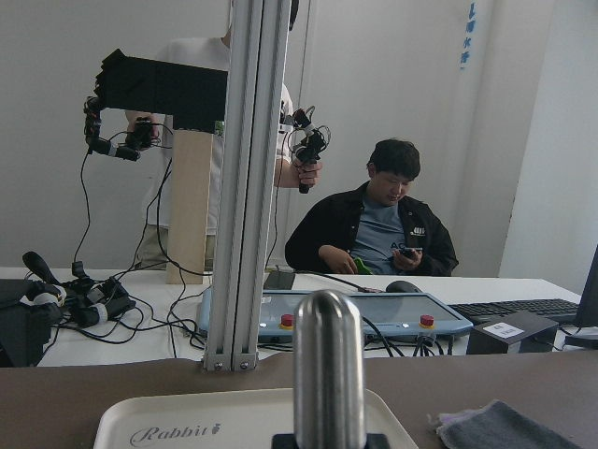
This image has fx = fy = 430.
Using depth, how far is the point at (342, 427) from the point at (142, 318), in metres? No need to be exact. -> 0.88
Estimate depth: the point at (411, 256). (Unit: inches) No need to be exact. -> 64
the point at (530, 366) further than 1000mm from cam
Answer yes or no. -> no
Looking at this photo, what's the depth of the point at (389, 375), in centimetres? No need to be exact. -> 59
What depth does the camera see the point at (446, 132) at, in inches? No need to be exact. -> 97
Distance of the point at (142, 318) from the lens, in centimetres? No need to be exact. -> 92
